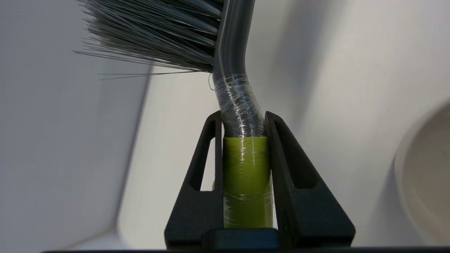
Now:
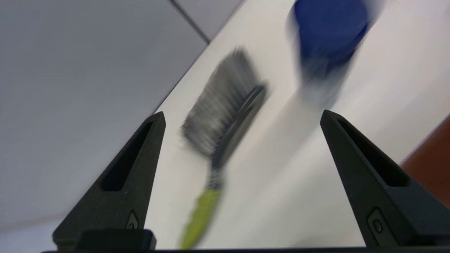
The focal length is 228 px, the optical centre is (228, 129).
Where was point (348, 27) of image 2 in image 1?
out of view
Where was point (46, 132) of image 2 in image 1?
[16, 106]
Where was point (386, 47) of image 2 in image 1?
out of view
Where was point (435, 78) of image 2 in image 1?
out of view
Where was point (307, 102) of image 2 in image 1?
out of view
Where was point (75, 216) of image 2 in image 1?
on the gripper
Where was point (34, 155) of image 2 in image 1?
[18, 144]
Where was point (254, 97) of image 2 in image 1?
out of view
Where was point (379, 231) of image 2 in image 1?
on the gripper
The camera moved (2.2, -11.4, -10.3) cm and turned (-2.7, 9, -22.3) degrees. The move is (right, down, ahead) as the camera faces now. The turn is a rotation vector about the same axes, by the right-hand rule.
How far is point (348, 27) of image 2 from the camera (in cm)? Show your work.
Same point in image 1: out of view, so can't triangulate
Depth ≈ 13.4 cm
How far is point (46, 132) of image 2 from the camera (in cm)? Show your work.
Same point in image 1: (16, 106)
Lens distortion: small
Corrected for the turn = (16, 106) rotated by (2.7, -9, 22.3) degrees = (-33, -12)
Disparity in y = -12 − 132 = -144 px
Pixels from centre = -12 − 129 = -141 px
Depth = (focal length × move down − pixels from centre × move ahead) ÷ disparity = (228 × (-11.4) − (-141) × (-10.3)) ÷ (-144) = (-2599.2 − 1452.3) ÷ (-144) = -4051.5 ÷ (-144) = 28.1 cm
